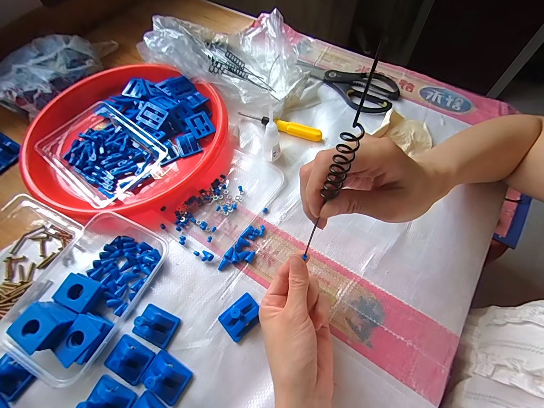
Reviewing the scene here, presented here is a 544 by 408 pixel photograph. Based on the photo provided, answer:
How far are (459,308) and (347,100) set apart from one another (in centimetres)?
35.1

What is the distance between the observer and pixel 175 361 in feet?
0.938

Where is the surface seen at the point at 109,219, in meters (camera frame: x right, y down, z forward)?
(-0.205, 0.019, 0.336)

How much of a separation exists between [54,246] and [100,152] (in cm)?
15.1

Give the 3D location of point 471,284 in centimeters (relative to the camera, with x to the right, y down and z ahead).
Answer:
(23.5, 9.5, 31.6)

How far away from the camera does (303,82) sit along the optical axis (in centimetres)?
48.3

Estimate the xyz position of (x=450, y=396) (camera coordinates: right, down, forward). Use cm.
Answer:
(19.8, 21.3, 29.5)

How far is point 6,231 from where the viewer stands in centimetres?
37.1

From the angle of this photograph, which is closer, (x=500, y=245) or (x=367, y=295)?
(x=367, y=295)

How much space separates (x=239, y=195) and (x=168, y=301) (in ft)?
0.532

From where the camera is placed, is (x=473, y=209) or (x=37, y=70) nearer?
(x=473, y=209)

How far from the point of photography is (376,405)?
0.264 metres

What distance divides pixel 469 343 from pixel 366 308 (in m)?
0.121

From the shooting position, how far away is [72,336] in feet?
0.926

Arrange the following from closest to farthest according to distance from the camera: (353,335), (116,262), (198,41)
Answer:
(353,335), (116,262), (198,41)

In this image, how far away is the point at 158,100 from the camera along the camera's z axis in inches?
17.75

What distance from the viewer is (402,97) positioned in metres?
0.474

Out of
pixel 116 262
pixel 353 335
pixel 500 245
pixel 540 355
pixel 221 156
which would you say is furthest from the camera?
pixel 500 245

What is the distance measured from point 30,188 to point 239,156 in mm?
287

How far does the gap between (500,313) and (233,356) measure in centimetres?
29.2

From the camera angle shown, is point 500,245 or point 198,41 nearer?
point 198,41

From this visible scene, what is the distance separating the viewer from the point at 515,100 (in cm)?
195.0

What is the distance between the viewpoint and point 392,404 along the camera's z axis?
0.263m
